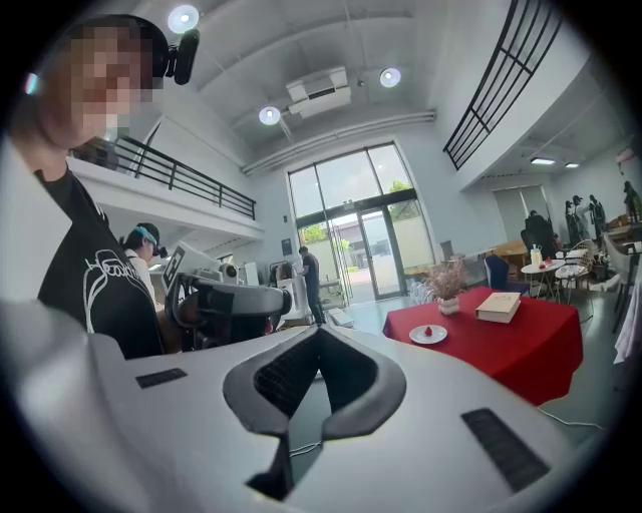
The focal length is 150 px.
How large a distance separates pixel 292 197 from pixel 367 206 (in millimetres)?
2265

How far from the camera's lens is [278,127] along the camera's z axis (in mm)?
3727

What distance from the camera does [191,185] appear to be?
2.408 metres

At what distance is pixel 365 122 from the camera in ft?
11.041

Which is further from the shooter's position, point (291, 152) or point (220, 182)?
point (291, 152)

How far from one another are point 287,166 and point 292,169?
0.684 ft

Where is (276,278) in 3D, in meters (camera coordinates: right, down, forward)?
(-1.114, 0.630, 3.687)

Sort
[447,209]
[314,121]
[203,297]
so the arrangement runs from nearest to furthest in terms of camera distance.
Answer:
[203,297], [447,209], [314,121]

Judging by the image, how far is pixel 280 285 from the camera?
9.718 feet

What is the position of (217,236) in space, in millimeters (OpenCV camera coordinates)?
(-2950, -458, 3816)

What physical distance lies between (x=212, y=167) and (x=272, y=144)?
209.8 centimetres

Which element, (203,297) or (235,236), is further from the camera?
(235,236)

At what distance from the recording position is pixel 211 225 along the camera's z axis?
9.322 feet

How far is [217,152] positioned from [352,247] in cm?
460.0

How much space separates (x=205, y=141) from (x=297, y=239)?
3627mm

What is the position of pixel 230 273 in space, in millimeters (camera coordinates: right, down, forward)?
(-139, 31, 212)

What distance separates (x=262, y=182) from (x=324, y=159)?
215.3 centimetres

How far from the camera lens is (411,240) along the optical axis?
3624 mm

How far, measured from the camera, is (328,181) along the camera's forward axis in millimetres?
4285

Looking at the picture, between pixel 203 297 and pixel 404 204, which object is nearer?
pixel 203 297

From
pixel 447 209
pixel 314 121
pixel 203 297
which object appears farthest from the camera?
pixel 314 121

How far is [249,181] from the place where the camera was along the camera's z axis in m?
4.454

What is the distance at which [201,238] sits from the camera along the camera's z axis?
3619mm
